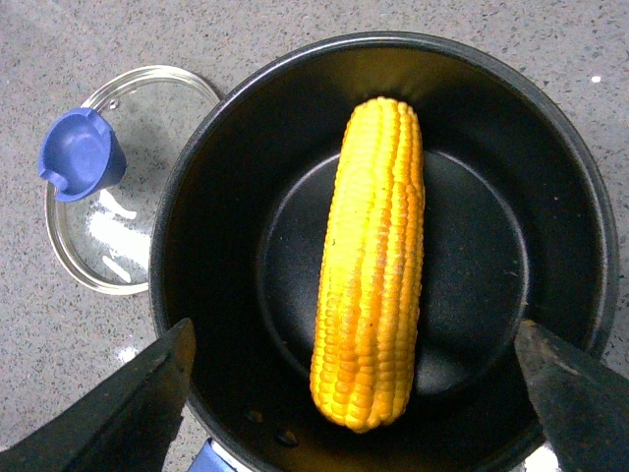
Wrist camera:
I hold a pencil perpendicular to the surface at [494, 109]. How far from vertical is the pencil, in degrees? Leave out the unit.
87
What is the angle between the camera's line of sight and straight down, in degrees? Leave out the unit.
22
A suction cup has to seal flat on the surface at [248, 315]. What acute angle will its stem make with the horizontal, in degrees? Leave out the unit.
12
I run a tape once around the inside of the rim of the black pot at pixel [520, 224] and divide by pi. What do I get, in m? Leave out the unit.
0.164
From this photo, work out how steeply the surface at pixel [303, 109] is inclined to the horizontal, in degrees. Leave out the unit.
86
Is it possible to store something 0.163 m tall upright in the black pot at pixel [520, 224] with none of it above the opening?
no
